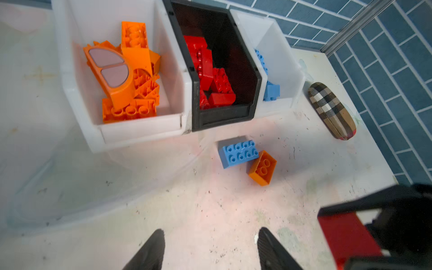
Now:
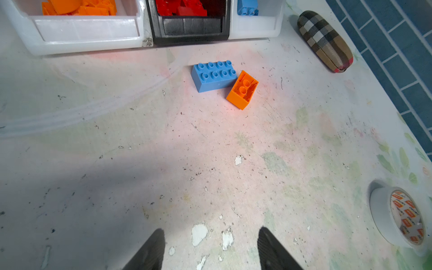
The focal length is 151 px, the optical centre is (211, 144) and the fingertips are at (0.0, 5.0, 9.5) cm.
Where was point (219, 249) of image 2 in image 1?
out of view
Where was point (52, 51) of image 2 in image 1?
[109, 148]
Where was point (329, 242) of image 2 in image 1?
out of view
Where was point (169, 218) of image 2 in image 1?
out of view
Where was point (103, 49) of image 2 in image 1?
[150, 140]
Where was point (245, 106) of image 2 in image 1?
[265, 185]
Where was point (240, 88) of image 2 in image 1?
[261, 169]
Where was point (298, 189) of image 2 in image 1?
[308, 266]
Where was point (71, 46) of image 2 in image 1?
[125, 143]
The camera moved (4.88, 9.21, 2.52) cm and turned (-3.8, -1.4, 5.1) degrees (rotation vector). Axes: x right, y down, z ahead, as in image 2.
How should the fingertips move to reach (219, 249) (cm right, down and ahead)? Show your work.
Match in image 1: out of view, so can't triangulate
Depth by eye ≈ 17.1 cm
Right of the camera ≈ 1.0 cm
Down from the camera ≈ 11.1 cm
From the fingertips = (right, down, depth) - fingertips = (1.0, 11.1, 17.1) - (0.0, 5.0, 9.5) = (1.0, 6.1, 7.6) cm
Would closing now pinch that exact spot? no
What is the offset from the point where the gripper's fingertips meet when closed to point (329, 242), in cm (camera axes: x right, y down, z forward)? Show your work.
Match in image 1: out of view, so can't triangulate
Depth by eye ≈ 22.1 cm
Right of the camera ≈ 17.4 cm
Down from the camera ≈ 13.4 cm
From the fingertips = (right, down, depth) - fingertips = (17.4, 13.4, 22.1) - (0.0, 5.0, 9.5) = (17.4, 8.4, 12.6) cm
Would closing now pinch that exact spot? no
